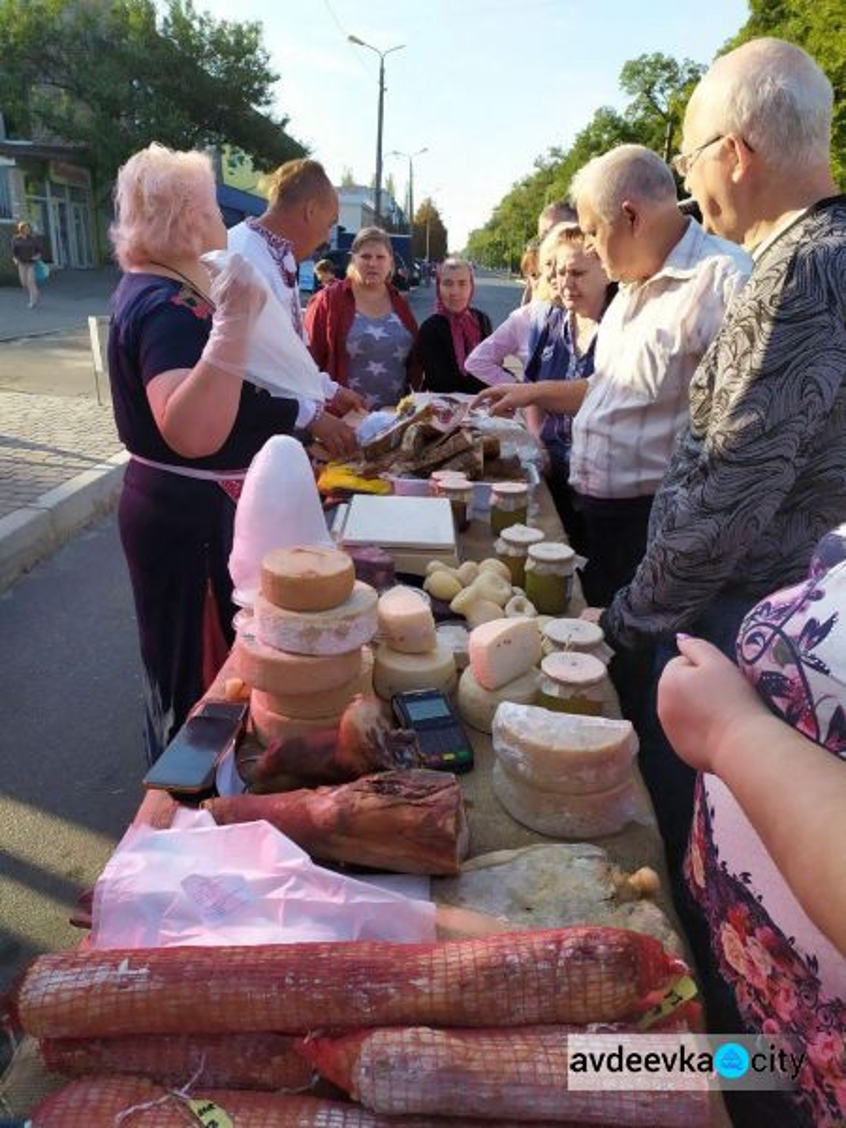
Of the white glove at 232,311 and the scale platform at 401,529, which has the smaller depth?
It looks like the white glove is nearer.
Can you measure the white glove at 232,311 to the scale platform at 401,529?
Around 61.6cm.
